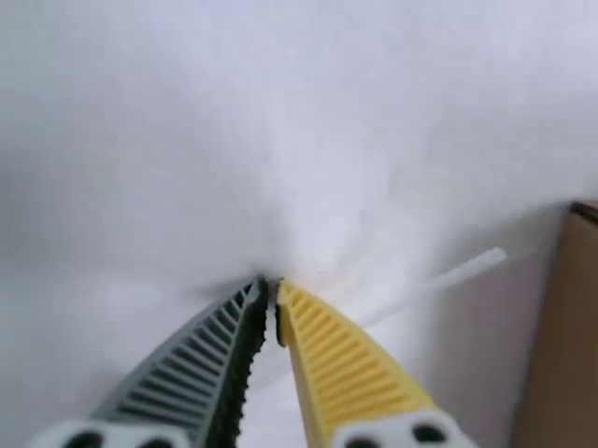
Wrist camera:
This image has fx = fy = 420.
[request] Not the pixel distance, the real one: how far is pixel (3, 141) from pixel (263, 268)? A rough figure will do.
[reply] ~8 centimetres
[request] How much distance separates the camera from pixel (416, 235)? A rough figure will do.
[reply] Its depth is about 13 centimetres.
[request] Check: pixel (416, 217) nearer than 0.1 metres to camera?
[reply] No
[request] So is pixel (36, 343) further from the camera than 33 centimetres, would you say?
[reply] No
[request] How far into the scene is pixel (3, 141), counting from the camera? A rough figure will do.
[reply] Close to 11 centimetres.
